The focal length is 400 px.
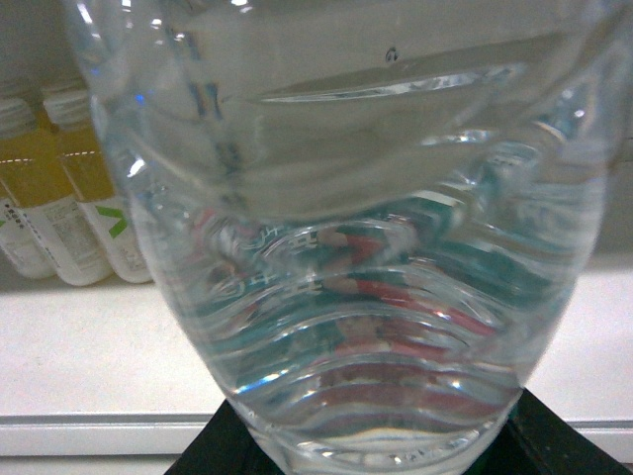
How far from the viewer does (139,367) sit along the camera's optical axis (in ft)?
1.028

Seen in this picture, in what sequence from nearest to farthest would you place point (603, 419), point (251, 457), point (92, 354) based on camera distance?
point (251, 457)
point (603, 419)
point (92, 354)

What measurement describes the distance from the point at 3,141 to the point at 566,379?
464mm

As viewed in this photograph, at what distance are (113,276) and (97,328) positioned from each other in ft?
0.243

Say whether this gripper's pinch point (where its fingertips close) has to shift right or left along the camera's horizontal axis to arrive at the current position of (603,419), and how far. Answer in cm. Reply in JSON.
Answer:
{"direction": "right", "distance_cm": 16.5}

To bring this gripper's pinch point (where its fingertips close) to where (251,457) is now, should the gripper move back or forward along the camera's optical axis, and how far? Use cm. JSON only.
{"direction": "back", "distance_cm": 3.9}

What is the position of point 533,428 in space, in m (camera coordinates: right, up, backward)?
(0.035, -0.031, -0.066)

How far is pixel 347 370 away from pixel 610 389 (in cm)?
26.3

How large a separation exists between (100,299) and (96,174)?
0.449 ft

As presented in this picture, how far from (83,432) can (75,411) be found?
0.064 feet

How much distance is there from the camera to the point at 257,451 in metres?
0.064

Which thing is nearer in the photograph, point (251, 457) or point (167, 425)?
point (251, 457)

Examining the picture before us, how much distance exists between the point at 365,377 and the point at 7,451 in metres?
0.341

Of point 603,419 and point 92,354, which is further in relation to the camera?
point 92,354

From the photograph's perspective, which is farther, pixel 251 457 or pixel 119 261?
pixel 119 261

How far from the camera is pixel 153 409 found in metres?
0.281

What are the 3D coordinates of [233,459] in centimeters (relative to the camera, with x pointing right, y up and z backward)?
(-1.4, -3.4, -6.1)

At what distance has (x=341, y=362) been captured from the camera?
0.283 feet

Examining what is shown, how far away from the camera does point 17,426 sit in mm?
284

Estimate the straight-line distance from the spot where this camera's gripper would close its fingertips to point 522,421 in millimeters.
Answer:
43

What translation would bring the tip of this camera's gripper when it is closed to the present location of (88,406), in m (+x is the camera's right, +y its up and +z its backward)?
(-0.183, -0.097, -0.189)

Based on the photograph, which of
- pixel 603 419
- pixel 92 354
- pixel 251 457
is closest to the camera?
pixel 251 457

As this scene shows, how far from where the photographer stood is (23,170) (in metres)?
0.332

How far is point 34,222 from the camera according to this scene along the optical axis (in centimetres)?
35.1

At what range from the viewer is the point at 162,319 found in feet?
1.165

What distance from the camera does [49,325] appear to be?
1.207 feet

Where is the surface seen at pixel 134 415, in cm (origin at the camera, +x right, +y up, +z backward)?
(-13.5, -12.2, -27.9)
